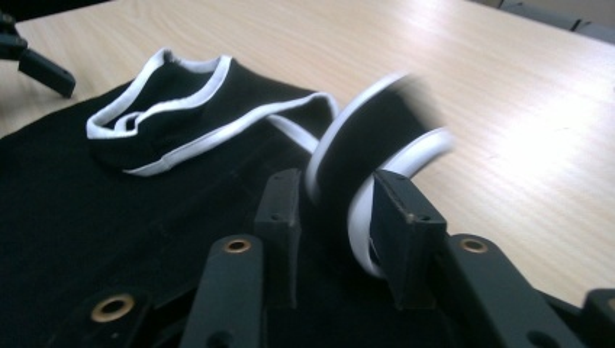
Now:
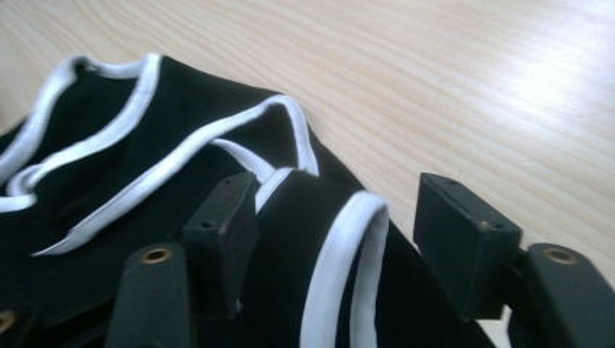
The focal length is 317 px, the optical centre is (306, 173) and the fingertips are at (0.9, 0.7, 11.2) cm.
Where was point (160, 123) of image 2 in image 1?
[229, 99]
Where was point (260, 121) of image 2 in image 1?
[304, 106]
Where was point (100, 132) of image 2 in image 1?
[187, 97]
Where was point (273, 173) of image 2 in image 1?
[317, 145]
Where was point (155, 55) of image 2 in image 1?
[227, 57]
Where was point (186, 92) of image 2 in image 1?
[249, 82]
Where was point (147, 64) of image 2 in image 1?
[220, 61]
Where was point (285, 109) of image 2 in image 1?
[325, 101]
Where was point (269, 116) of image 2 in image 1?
[311, 104]
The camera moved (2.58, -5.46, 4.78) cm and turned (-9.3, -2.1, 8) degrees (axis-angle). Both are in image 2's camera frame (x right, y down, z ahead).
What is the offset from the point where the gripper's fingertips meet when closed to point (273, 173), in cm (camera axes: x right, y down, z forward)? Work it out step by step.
Match in image 1: (317, 145)
Lens distortion: small
With the camera's turn undone = (317, 145) rotated by (9.3, 2.1, -8) degrees = (321, 90)
Parallax in y = 90 - 173 = -83 px
Pixels from centre = 90 - 173 = -83 px
Depth = (focal length * move down - pixels from centre * move ahead) / parallax = (317 * (-5.46) - (-83) * 4.78) / (-83) = (-1730.82 - (-396.74)) / (-83) = -1334.08 / (-83) = 16.1 cm
Right of the camera = (x - centre x) * depth / focal length = (273 - 306) * 16.1 / 317 = -1.7 cm
Down from the camera = (y - centre y) * depth / focal length = (173 - 173) * 16.1 / 317 = 0.0 cm
Offset = (right, down, depth) - fingertips = (-1.7, 0.0, 16.1) - (0.9, 0.7, 11.2) = (-2.6, -0.7, 4.9) cm
Between the fingers? no
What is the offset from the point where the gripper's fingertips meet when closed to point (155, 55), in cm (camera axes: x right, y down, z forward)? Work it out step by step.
Match in image 1: (227, 57)
Lens distortion: small
With the camera's turn undone = (227, 57) rotated by (9.3, 2.1, -8) degrees = (214, 9)
Parallax in x = 214 - 155 = 59 px
Pixels from centre = 214 - 306 = -92 px
Depth = (focal length * move right - pixels from centre * move ahead) / parallax = (317 * 2.58 - (-92) * 4.78) / 59 = (817.86 - (-439.76)) / 59 = 1257.62 / 59 = 21.3 cm
Right of the camera: about -10.3 cm
Down from the camera: about -8.1 cm
Offset = (right, down, depth) - fingertips = (-10.3, -8.1, 21.3) - (0.9, 0.7, 11.2) = (-11.2, -8.8, 10.1) cm
Between the fingers? no
